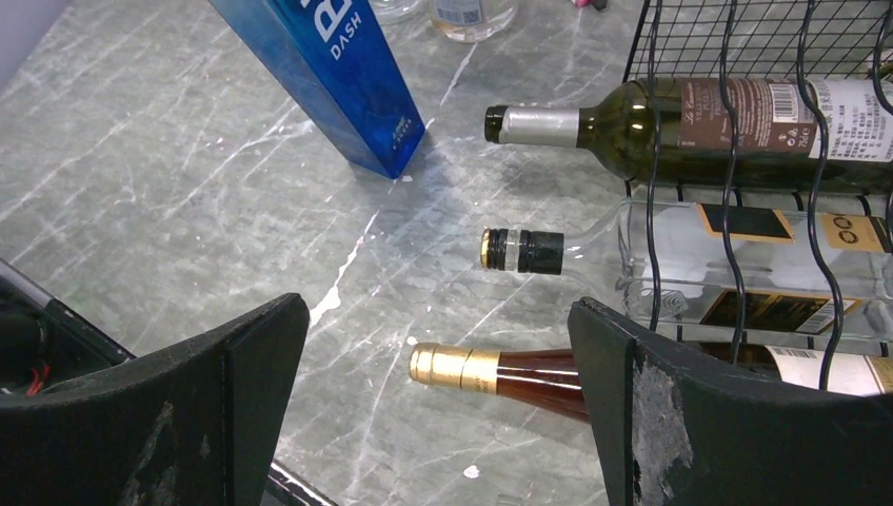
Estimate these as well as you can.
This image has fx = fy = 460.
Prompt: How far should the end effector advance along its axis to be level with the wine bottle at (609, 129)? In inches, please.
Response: 7.4 in from the fingertips.

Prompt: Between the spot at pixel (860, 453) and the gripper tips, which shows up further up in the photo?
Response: In the photo, the gripper tips appear further up.

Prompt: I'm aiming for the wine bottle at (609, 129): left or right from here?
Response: Right for the wine bottle at (609, 129).

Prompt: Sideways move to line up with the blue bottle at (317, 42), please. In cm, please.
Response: Looks like 7.2 cm left.

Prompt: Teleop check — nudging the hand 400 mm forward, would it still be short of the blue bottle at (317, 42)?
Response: No

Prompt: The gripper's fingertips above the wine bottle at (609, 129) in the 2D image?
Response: No.

